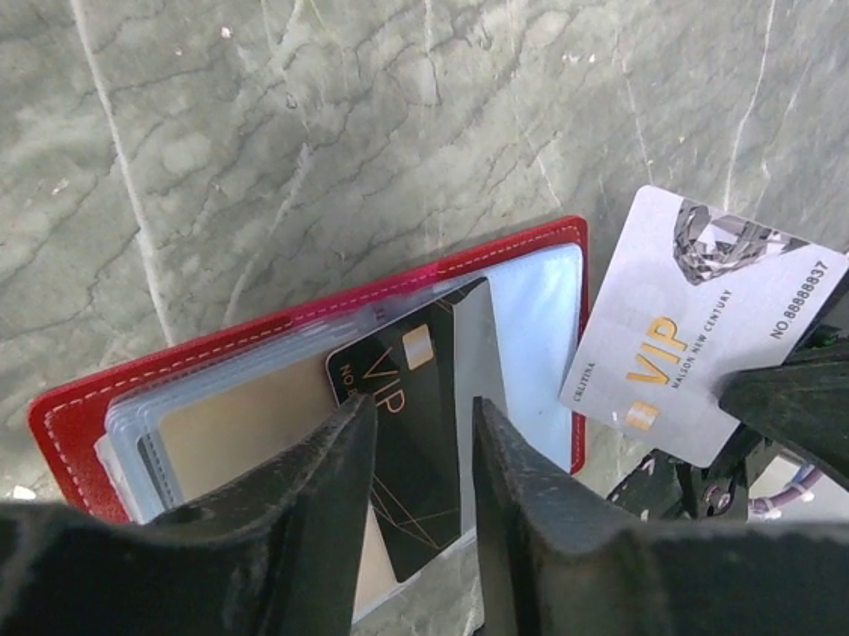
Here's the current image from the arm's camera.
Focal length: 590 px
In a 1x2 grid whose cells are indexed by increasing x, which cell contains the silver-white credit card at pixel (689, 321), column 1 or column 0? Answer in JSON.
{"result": "column 1"}
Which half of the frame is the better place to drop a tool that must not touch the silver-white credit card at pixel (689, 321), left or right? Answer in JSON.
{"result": "left"}
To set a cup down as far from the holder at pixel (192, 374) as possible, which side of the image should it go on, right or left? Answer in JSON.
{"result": "right"}
